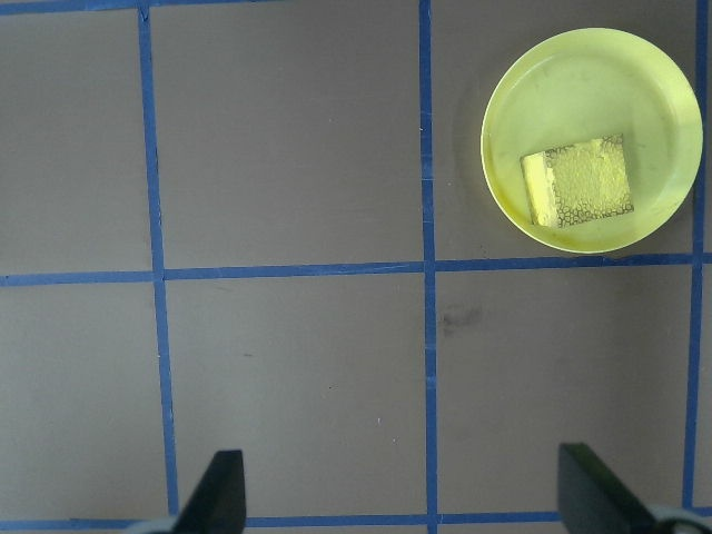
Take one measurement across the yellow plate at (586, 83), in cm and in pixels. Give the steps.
Actual size ≈ 18.4 cm
Opposite edges: (591, 28), (591, 251)
Size in pixels = 251 - 28 = 223 px
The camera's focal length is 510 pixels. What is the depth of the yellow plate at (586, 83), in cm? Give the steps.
Depth = focal length * actual size / size in pixels = 510 * 18.4 / 223 = 42.1 cm
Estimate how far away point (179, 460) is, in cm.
47.9
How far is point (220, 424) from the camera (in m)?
0.474
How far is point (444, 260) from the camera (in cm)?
45.5
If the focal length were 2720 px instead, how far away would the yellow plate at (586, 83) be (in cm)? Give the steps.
Depth = focal length * actual size / size in pixels = 2720 * 18.4 / 223 = 224.4 cm
